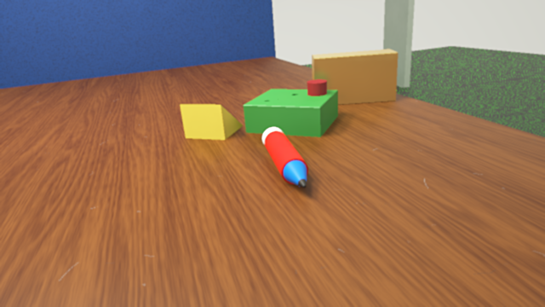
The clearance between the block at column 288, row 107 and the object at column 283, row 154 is 28 mm.
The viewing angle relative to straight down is 68°.
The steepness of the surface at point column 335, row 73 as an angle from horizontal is 90°.
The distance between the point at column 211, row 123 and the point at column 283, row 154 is 111 mm.
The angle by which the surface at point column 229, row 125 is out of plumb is 0°.
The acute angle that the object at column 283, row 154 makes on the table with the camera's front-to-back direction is 10°.
